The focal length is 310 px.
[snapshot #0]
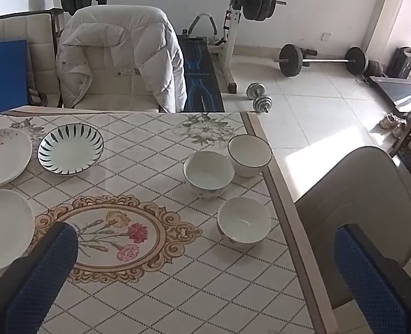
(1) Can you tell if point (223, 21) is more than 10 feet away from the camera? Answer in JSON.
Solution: {"result": false}
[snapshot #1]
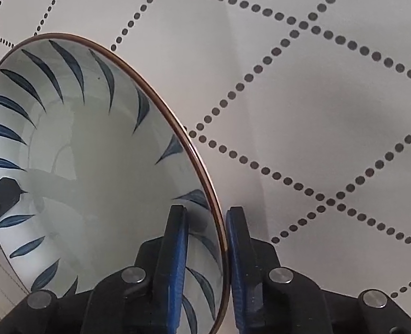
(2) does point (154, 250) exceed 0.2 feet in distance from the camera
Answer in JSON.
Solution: {"result": true}
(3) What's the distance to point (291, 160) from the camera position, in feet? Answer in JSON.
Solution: {"result_ft": 0.4}
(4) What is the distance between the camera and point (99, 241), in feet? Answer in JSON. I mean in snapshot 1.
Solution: {"result_ft": 0.6}
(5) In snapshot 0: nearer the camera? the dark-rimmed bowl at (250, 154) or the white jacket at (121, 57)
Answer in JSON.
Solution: {"result": "dark-rimmed bowl"}
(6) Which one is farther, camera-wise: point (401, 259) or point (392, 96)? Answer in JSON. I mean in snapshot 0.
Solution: {"result": "point (392, 96)"}
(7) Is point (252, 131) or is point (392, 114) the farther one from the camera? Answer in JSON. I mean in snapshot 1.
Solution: {"result": "point (252, 131)"}
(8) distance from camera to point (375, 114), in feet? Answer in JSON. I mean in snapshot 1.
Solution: {"result_ft": 0.3}
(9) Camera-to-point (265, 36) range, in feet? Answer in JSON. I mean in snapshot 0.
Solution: {"result_ft": 8.5}
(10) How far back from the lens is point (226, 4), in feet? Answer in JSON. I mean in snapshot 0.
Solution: {"result_ft": 7.3}
